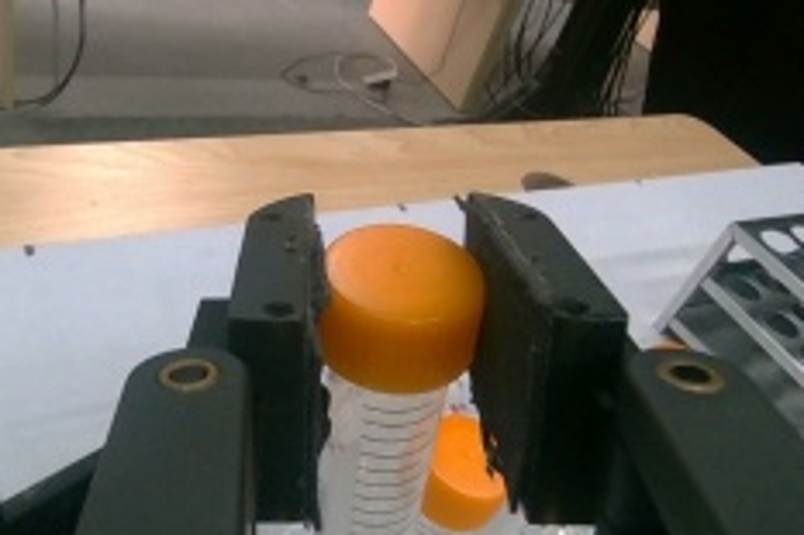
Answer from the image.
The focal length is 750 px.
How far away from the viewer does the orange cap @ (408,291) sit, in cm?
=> 9.6 cm.
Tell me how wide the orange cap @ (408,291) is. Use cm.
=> 1.8 cm.
